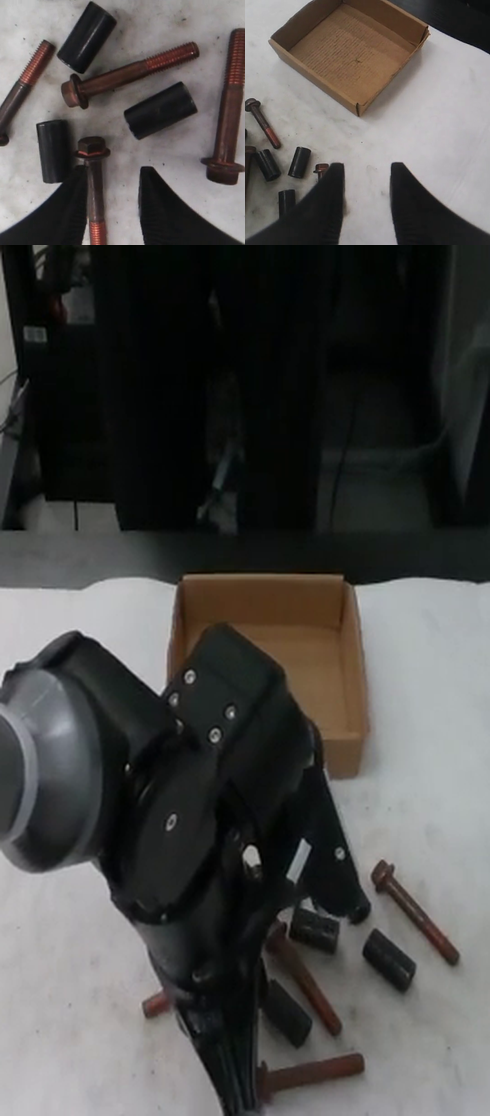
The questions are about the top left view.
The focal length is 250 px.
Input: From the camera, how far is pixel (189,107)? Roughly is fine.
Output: 0.13 m or so.
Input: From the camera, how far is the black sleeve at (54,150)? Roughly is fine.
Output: 0.14 m or so.
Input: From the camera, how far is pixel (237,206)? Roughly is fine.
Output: 0.14 m or so.
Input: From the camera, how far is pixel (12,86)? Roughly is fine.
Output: 0.16 m or so.
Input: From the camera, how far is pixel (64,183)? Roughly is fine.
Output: 0.09 m or so.
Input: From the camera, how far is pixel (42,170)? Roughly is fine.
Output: 0.15 m or so.
